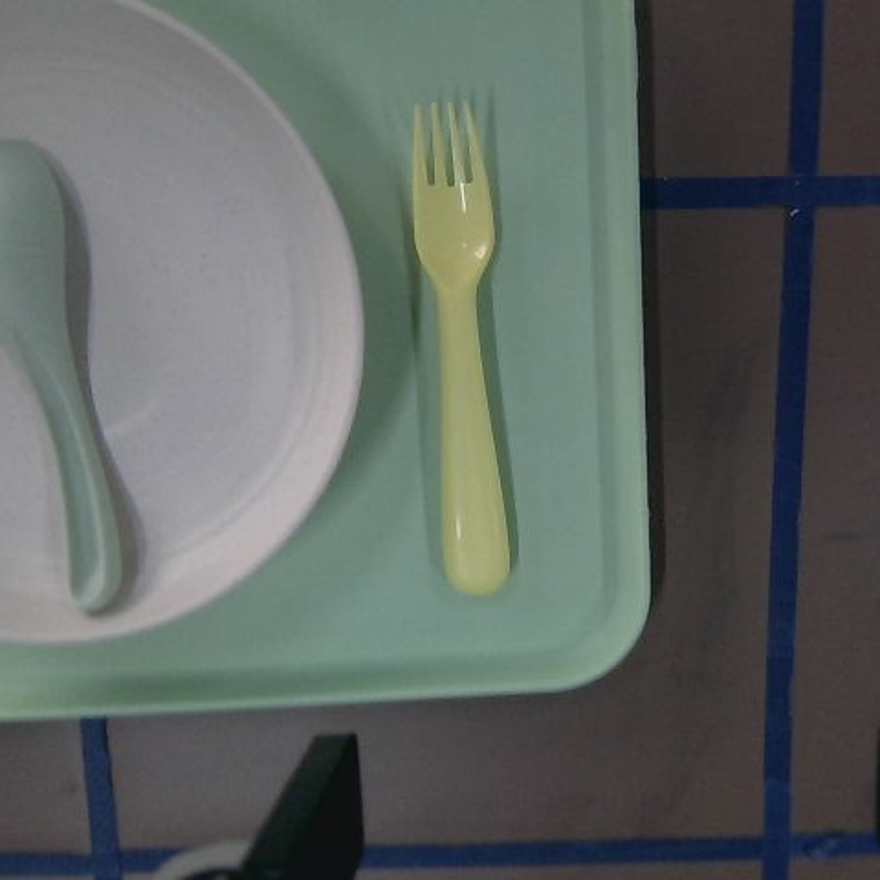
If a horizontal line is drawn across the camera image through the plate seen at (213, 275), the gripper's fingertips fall below it.
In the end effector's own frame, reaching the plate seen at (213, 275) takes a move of 119 mm left, 99 mm up and 117 mm forward.
